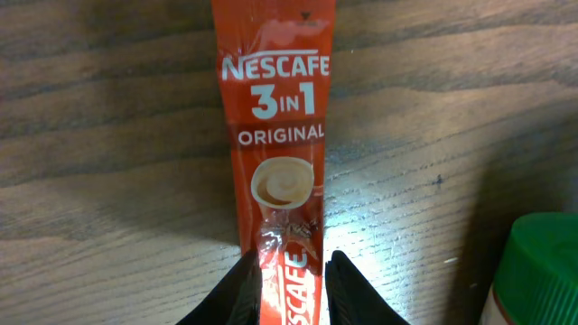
sideways move needed to align with the larger red packet?
Answer:
Left 0.3 cm.
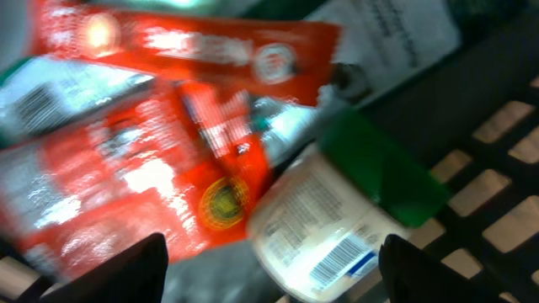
sideways move needed to align with the green lid at x=373, y=162?
Answer:
Right 4.3 cm.
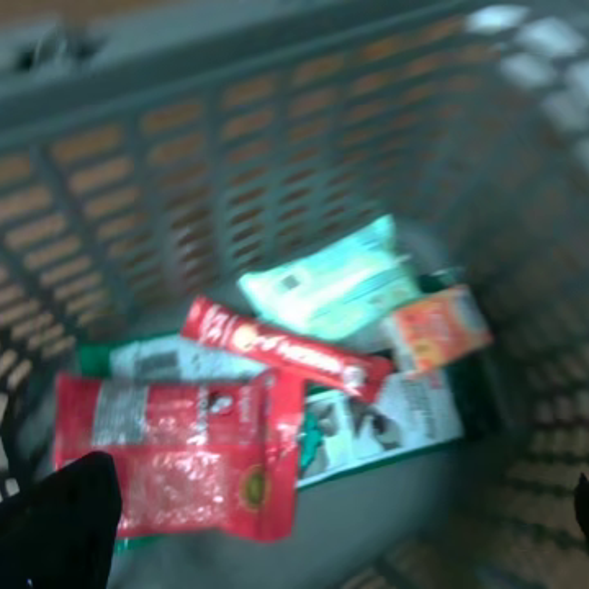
sideways move needed to align with the red Nescafe stick pack at x=349, y=370?
Answer:
Right 0.1 cm.
